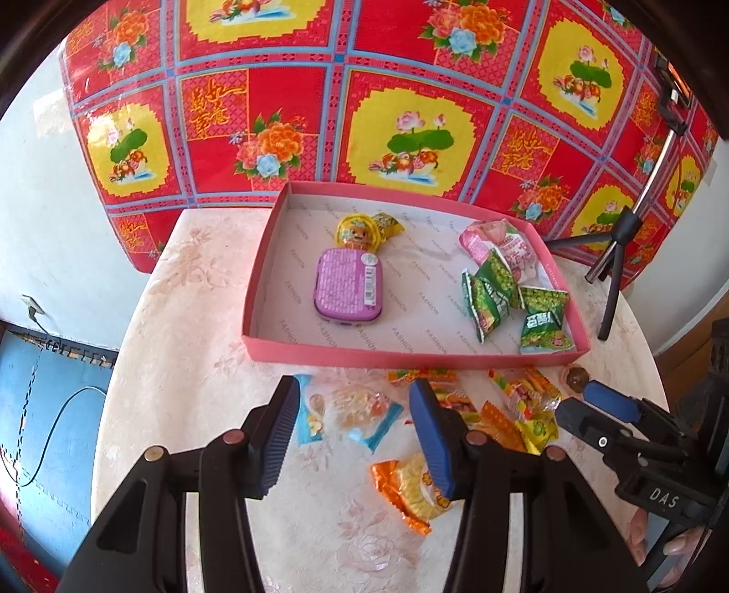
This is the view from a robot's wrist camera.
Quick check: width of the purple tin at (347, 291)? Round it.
around 5 cm
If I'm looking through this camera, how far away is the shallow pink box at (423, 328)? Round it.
around 21 cm
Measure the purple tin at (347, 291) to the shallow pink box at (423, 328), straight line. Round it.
around 6 cm
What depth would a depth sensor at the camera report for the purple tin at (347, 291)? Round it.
around 19 cm
